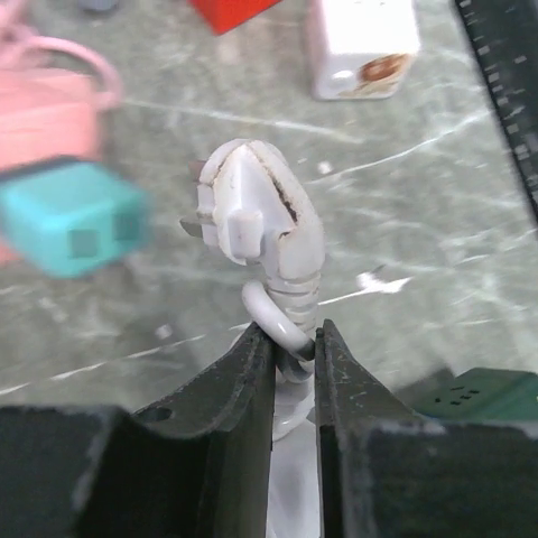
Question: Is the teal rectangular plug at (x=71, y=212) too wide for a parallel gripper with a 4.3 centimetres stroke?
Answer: yes

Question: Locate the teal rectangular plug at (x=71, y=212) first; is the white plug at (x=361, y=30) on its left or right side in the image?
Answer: right

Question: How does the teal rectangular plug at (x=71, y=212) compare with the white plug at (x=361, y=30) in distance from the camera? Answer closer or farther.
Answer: closer

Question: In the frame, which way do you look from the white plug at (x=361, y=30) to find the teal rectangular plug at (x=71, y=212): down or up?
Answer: down

